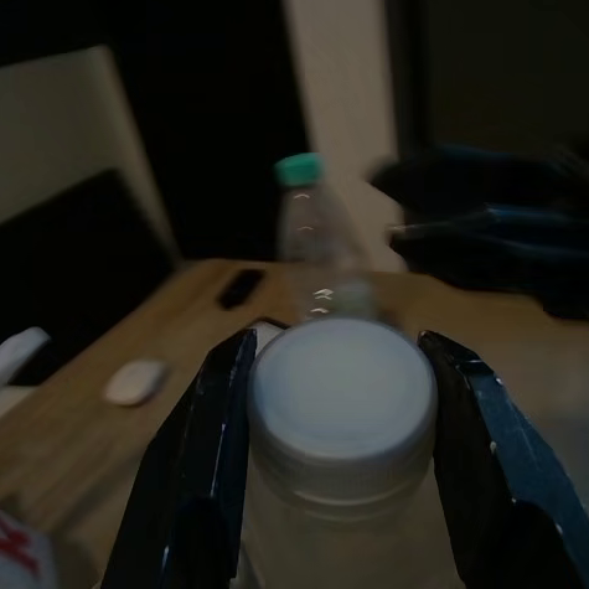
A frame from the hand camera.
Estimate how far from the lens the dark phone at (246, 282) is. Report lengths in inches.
Its depth is about 26.2 inches.
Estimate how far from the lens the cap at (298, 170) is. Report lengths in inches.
Its depth is about 14.6 inches.
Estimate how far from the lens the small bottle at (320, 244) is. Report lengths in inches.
Its depth is about 15.1 inches.
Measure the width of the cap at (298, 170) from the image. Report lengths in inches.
Best guess: 0.9 inches.
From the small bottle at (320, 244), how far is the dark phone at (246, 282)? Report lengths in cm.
Around 29.9 centimeters.
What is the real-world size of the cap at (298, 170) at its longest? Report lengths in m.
Roughly 0.033 meters.
